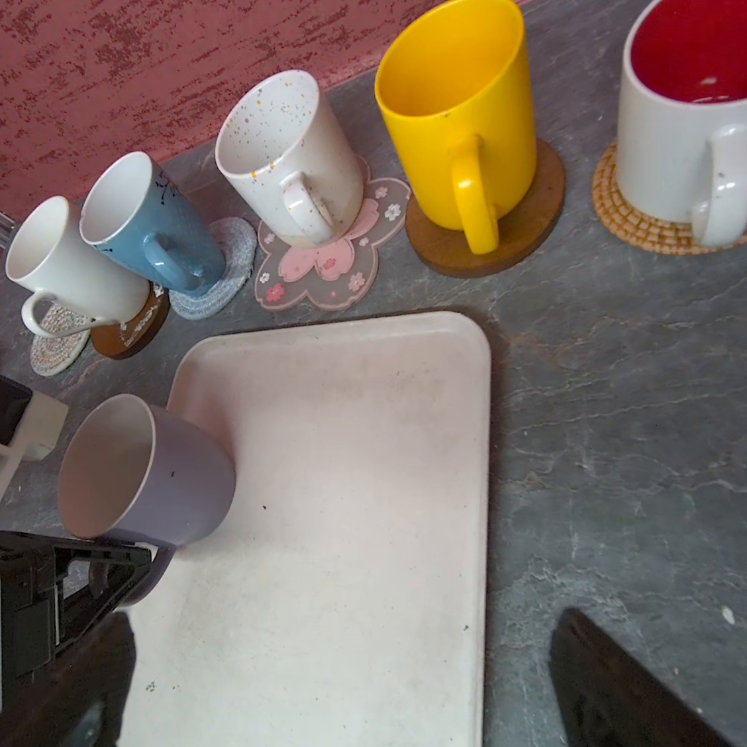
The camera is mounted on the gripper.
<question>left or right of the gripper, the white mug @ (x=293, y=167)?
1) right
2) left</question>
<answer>2) left</answer>
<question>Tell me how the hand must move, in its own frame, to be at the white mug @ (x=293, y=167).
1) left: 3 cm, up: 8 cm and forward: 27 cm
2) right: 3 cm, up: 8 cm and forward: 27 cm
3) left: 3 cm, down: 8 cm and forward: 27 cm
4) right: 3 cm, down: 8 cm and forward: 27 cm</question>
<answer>1) left: 3 cm, up: 8 cm and forward: 27 cm</answer>
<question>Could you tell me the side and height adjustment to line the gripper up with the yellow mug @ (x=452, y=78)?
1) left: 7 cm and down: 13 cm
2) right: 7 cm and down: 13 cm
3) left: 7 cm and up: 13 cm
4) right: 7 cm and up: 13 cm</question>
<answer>4) right: 7 cm and up: 13 cm</answer>
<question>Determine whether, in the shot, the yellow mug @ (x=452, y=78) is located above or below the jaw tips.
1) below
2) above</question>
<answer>2) above</answer>
